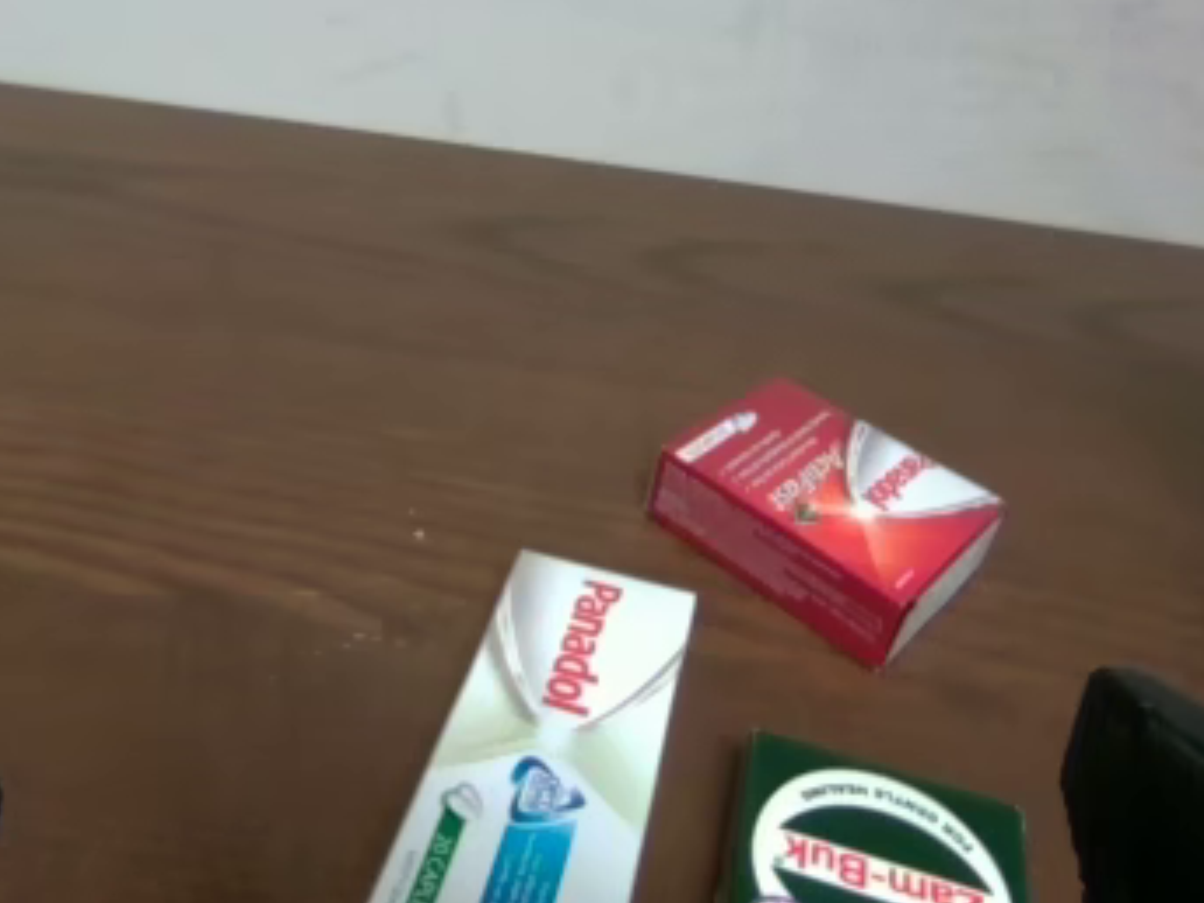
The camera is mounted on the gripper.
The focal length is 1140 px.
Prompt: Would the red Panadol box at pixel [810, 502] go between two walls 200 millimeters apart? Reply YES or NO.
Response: YES.

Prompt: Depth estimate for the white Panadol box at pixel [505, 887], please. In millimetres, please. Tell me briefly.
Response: 231 millimeters or so.

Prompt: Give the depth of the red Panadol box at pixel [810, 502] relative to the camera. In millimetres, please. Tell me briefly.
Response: About 344 millimeters from the camera.

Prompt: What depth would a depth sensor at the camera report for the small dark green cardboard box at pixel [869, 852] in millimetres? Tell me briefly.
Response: About 249 millimeters from the camera.

